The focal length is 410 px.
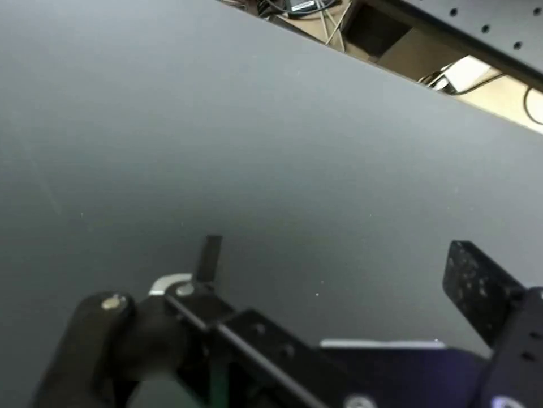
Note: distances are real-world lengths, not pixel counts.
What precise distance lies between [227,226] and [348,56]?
0.617ft

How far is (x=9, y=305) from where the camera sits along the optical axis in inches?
16.27

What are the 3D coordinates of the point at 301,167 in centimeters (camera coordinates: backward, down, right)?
(-38.4, -3.4, 2.7)

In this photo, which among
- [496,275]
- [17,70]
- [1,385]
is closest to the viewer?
[496,275]

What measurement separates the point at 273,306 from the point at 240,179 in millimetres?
127

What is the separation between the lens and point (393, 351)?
0.096 m

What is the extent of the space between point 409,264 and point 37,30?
406 millimetres

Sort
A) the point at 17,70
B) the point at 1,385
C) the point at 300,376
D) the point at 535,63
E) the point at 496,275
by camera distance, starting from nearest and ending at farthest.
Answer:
1. the point at 300,376
2. the point at 496,275
3. the point at 535,63
4. the point at 17,70
5. the point at 1,385

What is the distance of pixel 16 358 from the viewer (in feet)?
1.389

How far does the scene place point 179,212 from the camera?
39.4 cm

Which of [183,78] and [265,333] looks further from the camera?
[183,78]

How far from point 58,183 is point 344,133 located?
0.274m

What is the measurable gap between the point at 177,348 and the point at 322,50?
31.6 centimetres

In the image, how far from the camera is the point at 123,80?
14.88 inches

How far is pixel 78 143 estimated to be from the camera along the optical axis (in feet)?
1.269

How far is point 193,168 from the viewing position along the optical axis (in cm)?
38.8

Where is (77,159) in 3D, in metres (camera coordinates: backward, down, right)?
(-0.389, -0.042, -0.184)

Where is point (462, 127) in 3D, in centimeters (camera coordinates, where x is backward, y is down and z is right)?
(-37.2, -6.8, 16.8)

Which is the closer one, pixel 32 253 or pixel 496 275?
pixel 496 275

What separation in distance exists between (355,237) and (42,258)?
307 millimetres

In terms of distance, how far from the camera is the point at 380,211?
0.387 meters

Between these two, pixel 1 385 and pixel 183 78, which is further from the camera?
pixel 1 385

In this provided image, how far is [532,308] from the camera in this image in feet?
0.360
